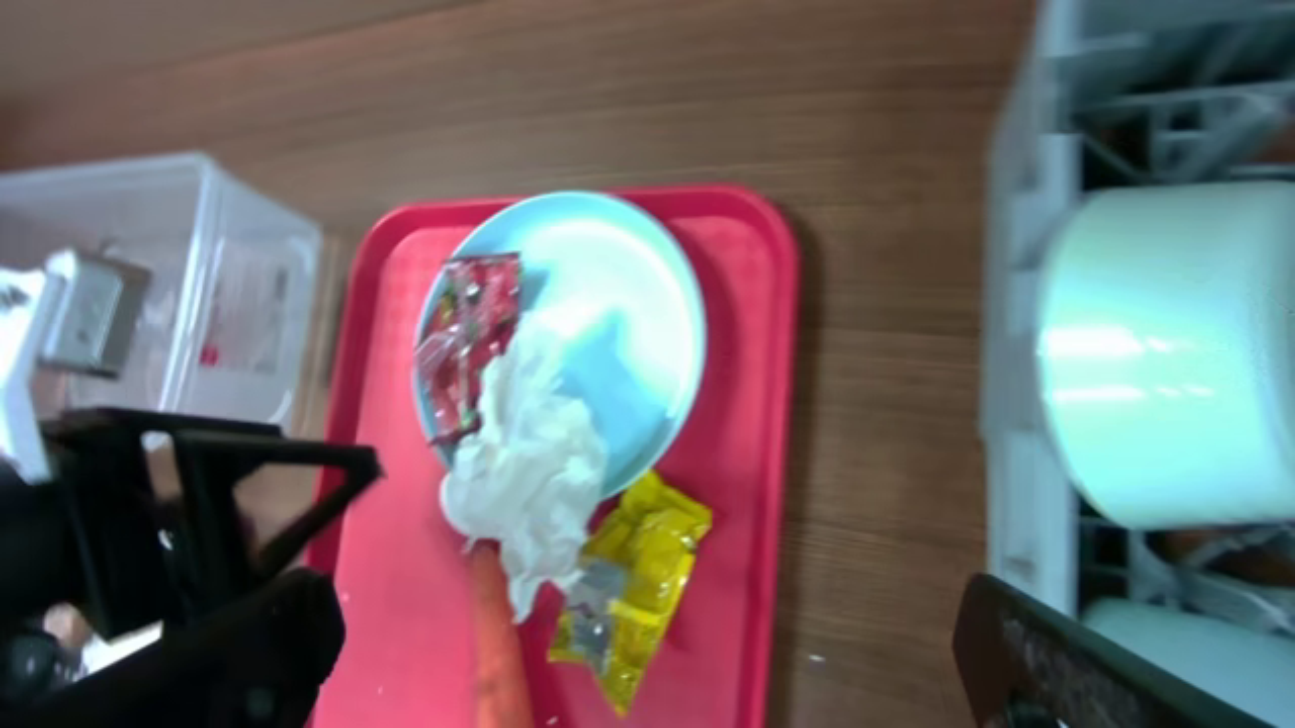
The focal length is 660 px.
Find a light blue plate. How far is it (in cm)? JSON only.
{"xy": [610, 282], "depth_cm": 38.0}
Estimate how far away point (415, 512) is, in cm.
41.0
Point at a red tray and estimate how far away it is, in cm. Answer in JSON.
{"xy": [397, 686], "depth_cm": 39.4}
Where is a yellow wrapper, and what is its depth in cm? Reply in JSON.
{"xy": [650, 534], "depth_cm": 33.3}
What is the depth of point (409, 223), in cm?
44.1
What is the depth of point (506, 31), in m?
0.449
